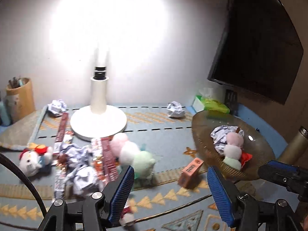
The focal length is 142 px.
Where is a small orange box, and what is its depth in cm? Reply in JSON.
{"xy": [191, 172], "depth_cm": 25.4}
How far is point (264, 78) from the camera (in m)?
0.535
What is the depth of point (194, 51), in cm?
44.5
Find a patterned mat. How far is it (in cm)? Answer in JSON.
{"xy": [171, 208], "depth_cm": 22.6}
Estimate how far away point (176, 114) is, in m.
0.464
